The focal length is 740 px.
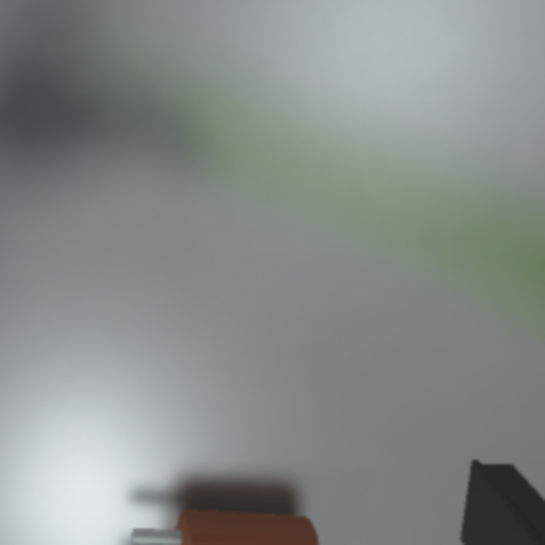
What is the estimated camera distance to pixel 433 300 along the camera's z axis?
221 millimetres

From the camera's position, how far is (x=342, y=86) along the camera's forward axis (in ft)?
0.63

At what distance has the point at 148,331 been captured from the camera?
20.1 centimetres

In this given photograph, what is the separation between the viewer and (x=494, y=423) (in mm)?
242

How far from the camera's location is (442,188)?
0.21m

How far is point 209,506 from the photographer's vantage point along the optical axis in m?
0.23

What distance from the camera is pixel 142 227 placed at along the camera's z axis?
0.626 feet

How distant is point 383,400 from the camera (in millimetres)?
228

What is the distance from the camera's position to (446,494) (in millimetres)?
247

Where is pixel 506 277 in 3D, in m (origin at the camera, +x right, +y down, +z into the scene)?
(0.066, 0.002, 0.224)
